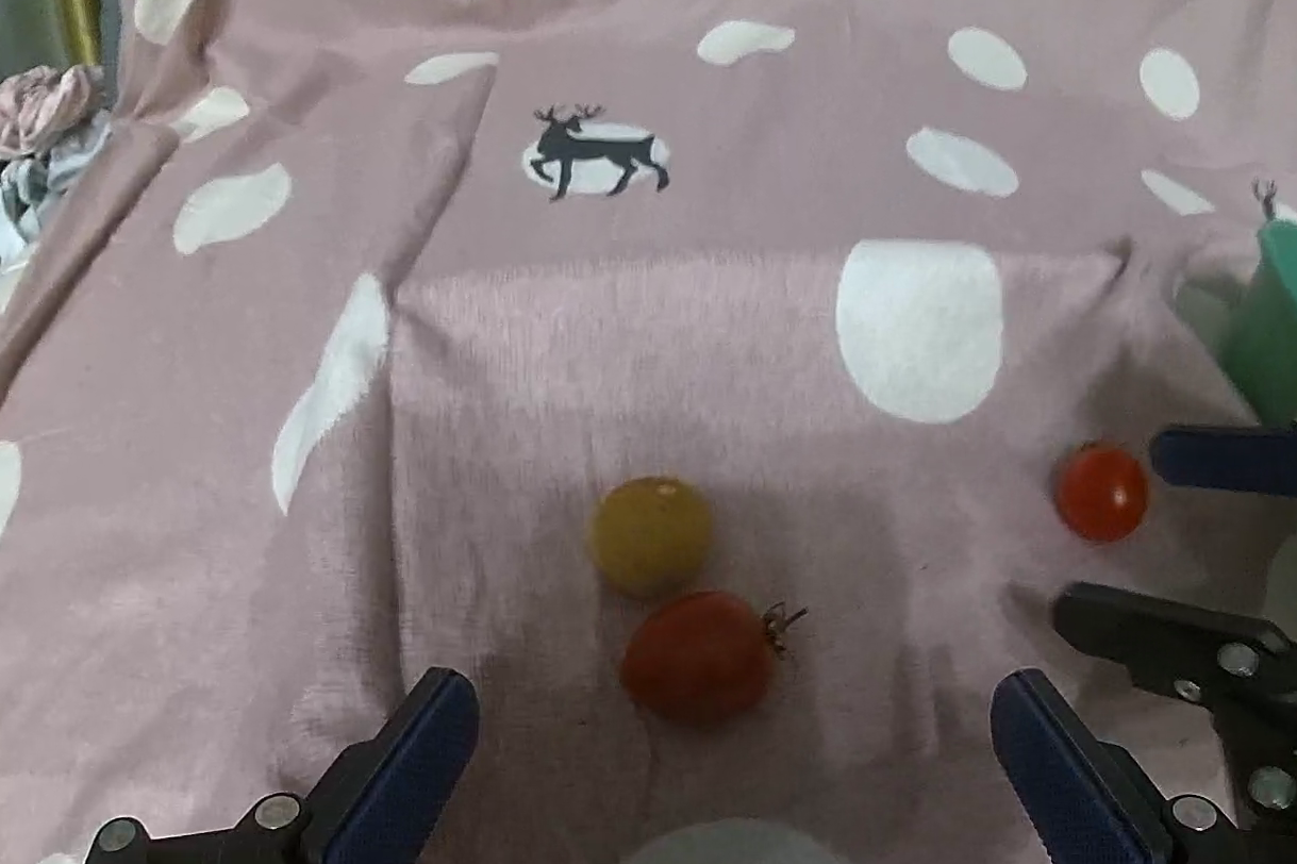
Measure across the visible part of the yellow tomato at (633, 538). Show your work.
Physical size: about 2.9 cm
Edges: (588, 538), (714, 538)
Size in pixels = 714 - 588 = 126 px
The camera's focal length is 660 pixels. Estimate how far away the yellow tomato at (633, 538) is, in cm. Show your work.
Distance from the camera = focal length * physical size / size in pixels = 660 * 2.9 / 126 = 15.2 cm
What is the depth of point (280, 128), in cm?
26.8
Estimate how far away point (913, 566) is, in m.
0.166
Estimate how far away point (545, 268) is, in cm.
17.5
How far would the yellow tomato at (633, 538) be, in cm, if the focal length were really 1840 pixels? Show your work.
Distance from the camera = focal length * physical size / size in pixels = 1840 * 2.9 / 126 = 42.3 cm
